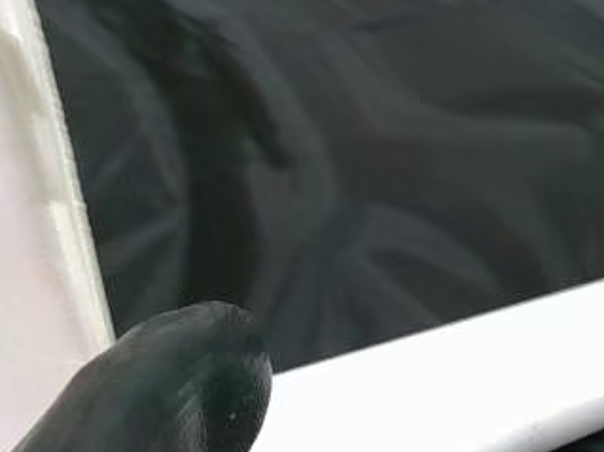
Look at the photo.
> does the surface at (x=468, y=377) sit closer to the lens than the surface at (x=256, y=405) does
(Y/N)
N.
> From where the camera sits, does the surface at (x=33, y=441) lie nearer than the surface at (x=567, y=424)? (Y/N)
Y.
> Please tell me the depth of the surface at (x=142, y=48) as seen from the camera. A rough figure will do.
From where the picture was taken, the surface at (x=142, y=48) is about 366 mm away.
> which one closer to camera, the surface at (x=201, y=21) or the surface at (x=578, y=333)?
In the comparison between the surface at (x=201, y=21) and the surface at (x=578, y=333), the closer to the camera is the surface at (x=578, y=333).
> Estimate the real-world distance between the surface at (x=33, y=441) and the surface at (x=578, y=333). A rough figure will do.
From the surface at (x=33, y=441) to the surface at (x=578, y=333) it is 131 mm.
